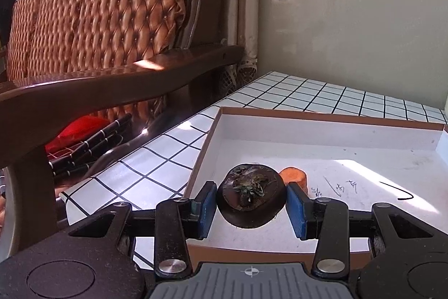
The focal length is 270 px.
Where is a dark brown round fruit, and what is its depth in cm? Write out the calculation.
Pixel: (251, 195)
Opposite edges: (228, 221), (272, 169)
Size in the image = √((272 - 228)² + (221 - 169)²) = 68 px
Actual size ≈ 3.6 cm
Depth = focal length × actual size / size in the image = 270 × 3.6 / 68 = 14.3 cm
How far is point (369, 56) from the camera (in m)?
0.587
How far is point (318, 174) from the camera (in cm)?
29.5
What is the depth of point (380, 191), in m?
0.268
